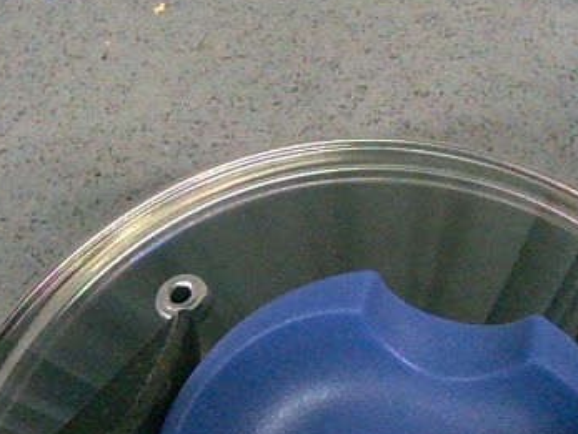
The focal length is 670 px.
<question>How far from the camera would you say pixel (485, 2) is? In cm, please. No need to be exact.</question>
<answer>32 cm.</answer>
<question>Tell me the distance between the camera and pixel (418, 72). In cm, please. No need to be exact.</question>
<answer>29 cm.</answer>
<question>What's the z-distance of pixel (229, 22) from the camera? In cm, please. No need to be exact.</question>
<answer>31 cm.</answer>
<question>please estimate depth for pixel (100, 148)
In cm, please. No need to be exact.</question>
<answer>27 cm.</answer>
<question>At what distance from the camera does pixel (563, 100) appear? In cm, please. No need to be exact.</question>
<answer>28 cm.</answer>
<question>What is the depth value of pixel (129, 228)? In cm, please. No need to be exact.</question>
<answer>15 cm.</answer>
<question>Could you work out the distance between pixel (563, 100) and pixel (229, 22)? In cm, please. No need to be exact.</question>
<answer>15 cm.</answer>
